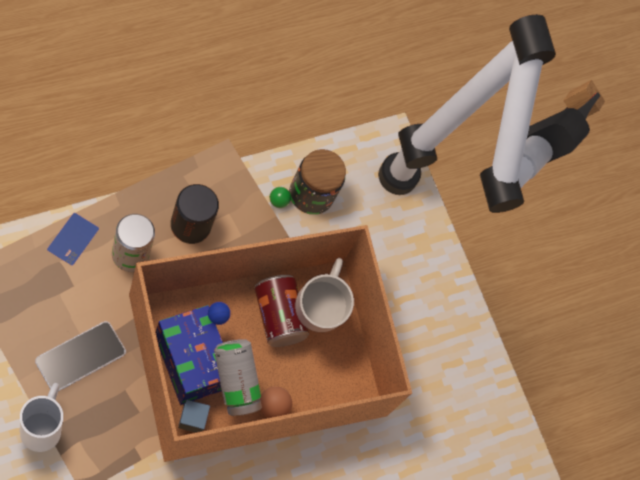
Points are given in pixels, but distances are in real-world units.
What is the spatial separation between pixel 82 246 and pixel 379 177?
56.3 cm

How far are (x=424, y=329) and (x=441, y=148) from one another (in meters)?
1.284

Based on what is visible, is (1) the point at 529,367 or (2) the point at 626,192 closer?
(1) the point at 529,367

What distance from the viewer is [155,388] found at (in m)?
2.299

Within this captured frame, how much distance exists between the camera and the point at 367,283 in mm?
2416

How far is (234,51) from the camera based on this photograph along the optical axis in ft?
12.162

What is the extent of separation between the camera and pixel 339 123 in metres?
3.696

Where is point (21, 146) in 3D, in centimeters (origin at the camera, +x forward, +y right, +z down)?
(349.4, -74.8, -23.4)

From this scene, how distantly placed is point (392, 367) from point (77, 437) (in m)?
0.540

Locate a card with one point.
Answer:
[73,239]

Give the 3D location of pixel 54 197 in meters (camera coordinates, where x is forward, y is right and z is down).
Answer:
(3.466, -0.660, -0.106)

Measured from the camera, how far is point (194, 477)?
92.38 inches

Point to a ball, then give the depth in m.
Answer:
[275,402], 2.358 m

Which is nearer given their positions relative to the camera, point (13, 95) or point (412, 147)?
point (412, 147)

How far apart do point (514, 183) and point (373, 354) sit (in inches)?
16.77

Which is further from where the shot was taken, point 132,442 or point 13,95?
point 13,95

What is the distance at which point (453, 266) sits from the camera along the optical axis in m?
2.576

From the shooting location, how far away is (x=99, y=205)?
2.477 metres

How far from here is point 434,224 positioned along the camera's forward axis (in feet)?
8.523
